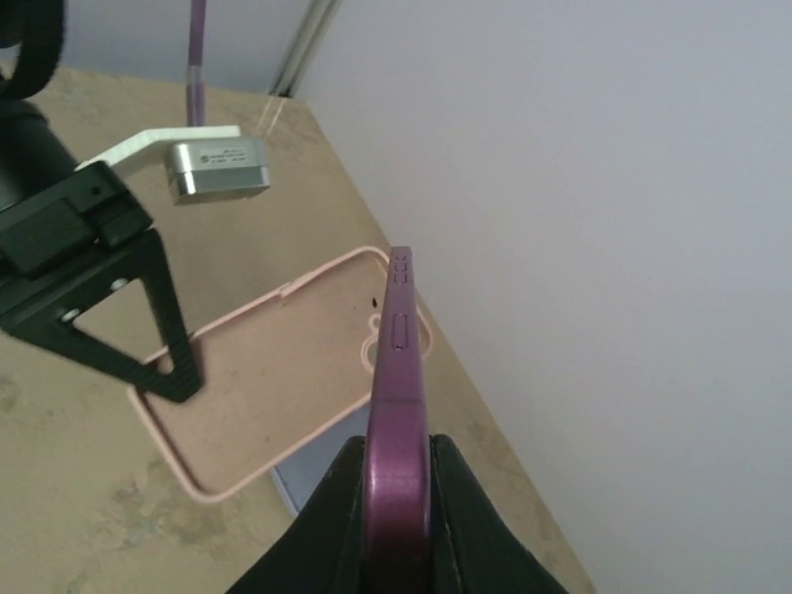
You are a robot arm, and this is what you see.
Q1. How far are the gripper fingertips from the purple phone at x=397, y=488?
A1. Roughly 1.1in.

